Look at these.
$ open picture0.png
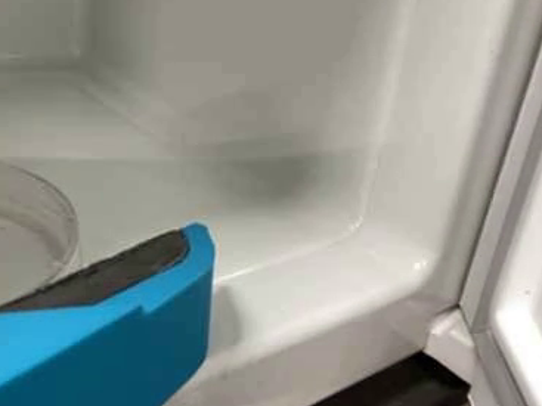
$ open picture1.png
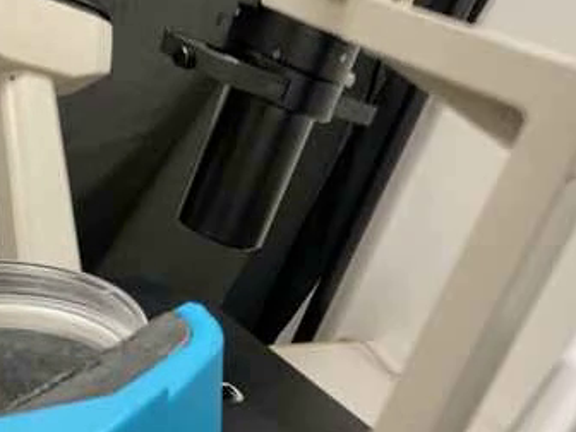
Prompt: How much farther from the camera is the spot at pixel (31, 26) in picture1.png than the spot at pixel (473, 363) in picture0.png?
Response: 20.8 centimeters.

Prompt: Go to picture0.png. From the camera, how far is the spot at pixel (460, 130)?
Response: 21.1 centimeters.

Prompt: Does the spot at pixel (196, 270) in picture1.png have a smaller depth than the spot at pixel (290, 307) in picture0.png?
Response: Nope.

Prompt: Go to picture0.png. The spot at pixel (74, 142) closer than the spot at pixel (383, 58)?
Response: Nope.

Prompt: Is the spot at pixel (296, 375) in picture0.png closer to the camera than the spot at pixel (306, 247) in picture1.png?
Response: Yep.

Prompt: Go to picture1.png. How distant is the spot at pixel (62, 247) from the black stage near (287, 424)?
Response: 16.3 centimeters.

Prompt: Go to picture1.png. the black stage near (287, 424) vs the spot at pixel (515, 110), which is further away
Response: The black stage near (287, 424).

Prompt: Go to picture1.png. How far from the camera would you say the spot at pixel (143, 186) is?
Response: 92.4 centimeters.

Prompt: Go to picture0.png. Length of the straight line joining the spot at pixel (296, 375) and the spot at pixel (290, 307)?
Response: 1.9 centimeters.

